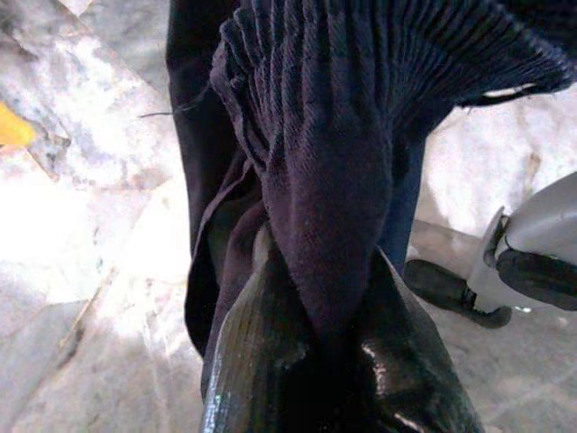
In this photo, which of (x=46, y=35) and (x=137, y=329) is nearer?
(x=137, y=329)

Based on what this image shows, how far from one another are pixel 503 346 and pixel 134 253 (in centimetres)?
69.3

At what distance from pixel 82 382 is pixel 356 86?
777mm

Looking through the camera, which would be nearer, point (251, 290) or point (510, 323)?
point (251, 290)

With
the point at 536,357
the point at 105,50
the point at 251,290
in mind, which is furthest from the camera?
the point at 105,50

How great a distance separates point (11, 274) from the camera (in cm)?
72.1

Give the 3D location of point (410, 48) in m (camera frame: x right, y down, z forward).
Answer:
(0.022, -0.032, 0.067)

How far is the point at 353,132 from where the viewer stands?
61 millimetres

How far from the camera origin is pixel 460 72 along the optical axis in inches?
2.91

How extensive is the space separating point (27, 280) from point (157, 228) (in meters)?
0.28

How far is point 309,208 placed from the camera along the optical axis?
5.9 centimetres

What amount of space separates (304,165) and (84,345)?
76.5 cm

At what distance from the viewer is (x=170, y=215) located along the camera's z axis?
729mm

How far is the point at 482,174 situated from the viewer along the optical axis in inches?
27.83

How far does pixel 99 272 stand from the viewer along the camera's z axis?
0.71 metres

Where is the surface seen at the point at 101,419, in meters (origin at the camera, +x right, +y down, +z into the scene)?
(-0.332, 0.354, 0.631)

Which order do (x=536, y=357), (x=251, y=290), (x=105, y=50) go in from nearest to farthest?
(x=251, y=290), (x=536, y=357), (x=105, y=50)

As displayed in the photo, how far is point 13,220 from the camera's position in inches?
29.66

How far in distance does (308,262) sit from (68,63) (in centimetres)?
102.4

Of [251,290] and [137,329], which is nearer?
[251,290]

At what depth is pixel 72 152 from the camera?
2.579ft

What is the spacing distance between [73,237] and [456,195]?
766 mm

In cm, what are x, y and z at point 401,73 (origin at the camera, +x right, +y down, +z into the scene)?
(2.1, -2.8, 6.9)
